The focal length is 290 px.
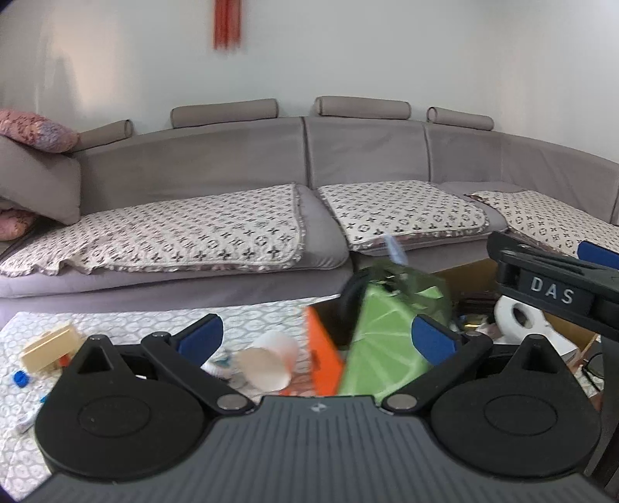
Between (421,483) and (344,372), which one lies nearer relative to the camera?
(421,483)

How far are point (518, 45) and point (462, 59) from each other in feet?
1.383

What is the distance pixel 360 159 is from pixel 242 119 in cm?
50.9

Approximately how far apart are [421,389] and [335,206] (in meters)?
0.787

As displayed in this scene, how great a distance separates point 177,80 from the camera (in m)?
0.925

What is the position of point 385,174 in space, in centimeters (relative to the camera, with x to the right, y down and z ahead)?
(28.2, -31.8, 120.2)

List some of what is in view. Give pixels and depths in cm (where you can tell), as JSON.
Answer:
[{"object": "small tube", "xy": [25, 420]}, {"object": "patterned cloth", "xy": [147, 320], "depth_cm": 29.1}, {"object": "blue cap", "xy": [19, 377]}, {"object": "orange box", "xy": [323, 355], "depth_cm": 17.9}, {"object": "white tape roll", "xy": [518, 317], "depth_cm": 18.7}, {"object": "green lime-print bag", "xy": [381, 340], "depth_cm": 14.3}]

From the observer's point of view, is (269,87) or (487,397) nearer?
(487,397)

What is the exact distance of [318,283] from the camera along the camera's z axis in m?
0.666

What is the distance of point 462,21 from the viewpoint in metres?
1.050

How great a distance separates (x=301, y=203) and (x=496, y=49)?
1523mm

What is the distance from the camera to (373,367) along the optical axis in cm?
12.9

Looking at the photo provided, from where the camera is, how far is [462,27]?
106.5 centimetres

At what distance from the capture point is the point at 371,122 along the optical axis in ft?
3.730

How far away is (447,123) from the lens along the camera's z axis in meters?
1.230

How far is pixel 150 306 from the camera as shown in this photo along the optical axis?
572mm

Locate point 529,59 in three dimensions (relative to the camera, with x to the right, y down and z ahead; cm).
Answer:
(114.2, -103.5, 100.2)
